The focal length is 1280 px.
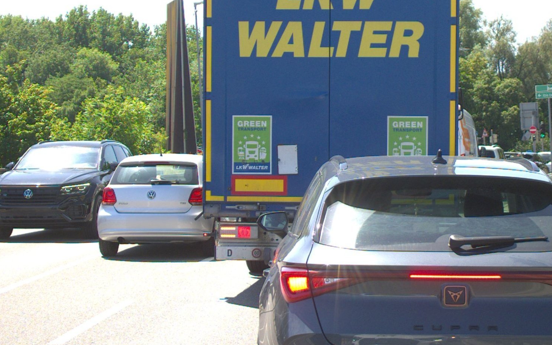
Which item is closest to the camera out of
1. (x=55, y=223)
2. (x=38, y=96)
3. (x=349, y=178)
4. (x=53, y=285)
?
(x=349, y=178)

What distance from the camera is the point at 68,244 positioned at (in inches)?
809

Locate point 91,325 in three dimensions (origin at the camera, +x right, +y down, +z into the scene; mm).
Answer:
(-1582, 1306, 10996)

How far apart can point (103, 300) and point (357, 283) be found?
779cm

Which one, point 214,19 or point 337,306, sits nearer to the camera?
point 337,306

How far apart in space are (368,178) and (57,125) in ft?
139

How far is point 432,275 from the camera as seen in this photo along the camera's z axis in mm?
5321

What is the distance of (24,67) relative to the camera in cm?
4920

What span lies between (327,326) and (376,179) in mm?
929

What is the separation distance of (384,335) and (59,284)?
9576mm

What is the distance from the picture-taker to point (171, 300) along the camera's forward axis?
12727mm

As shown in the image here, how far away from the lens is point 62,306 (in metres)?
12.4

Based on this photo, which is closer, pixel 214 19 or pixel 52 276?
pixel 214 19

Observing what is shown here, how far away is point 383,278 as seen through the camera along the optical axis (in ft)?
17.6

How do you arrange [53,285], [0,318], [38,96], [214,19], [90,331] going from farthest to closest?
1. [38,96]
2. [53,285]
3. [214,19]
4. [0,318]
5. [90,331]

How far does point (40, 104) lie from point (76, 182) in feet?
90.4

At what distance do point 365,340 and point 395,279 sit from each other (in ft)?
0.92

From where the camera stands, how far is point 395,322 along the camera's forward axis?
17.6ft

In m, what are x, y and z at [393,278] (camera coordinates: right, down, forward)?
(0.49, 0.44, 5.33)

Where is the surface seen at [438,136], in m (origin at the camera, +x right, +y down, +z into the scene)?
(1.60, -0.35, 12.54)

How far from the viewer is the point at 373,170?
20.8 feet

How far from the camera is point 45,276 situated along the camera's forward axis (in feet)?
50.5

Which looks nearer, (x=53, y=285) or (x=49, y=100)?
(x=53, y=285)
